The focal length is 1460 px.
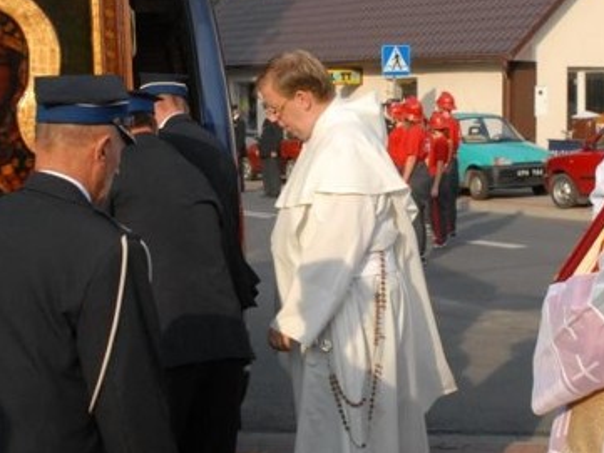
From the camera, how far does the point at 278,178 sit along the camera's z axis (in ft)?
90.9

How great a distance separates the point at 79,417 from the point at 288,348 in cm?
228

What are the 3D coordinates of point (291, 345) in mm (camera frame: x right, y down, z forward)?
(-38, 459, 5651)

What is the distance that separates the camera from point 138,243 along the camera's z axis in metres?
3.44

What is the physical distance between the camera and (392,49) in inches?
1044

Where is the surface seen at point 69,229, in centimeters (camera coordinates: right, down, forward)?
(-53, 1, 339)

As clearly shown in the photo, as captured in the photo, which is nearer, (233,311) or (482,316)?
(233,311)

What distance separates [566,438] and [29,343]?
1.31 metres

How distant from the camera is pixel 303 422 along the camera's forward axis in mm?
5734

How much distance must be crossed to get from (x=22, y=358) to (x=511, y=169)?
24210 millimetres

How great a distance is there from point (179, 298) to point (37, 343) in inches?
79.6

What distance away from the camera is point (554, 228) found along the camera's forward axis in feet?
70.2

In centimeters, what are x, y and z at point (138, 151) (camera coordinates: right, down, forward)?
(-61, -28, 544)

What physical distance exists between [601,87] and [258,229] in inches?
621

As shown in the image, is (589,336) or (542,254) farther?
(542,254)

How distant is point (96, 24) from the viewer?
22.7 ft

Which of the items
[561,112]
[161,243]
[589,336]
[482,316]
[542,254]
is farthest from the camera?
[561,112]

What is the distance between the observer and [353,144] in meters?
5.64

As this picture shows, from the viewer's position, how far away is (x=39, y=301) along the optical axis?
11.0 ft

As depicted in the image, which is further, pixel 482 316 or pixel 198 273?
pixel 482 316

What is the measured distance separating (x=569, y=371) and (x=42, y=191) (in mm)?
1303

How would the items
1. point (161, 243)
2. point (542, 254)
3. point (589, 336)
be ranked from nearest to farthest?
point (589, 336) < point (161, 243) < point (542, 254)

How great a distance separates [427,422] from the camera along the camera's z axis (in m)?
8.99
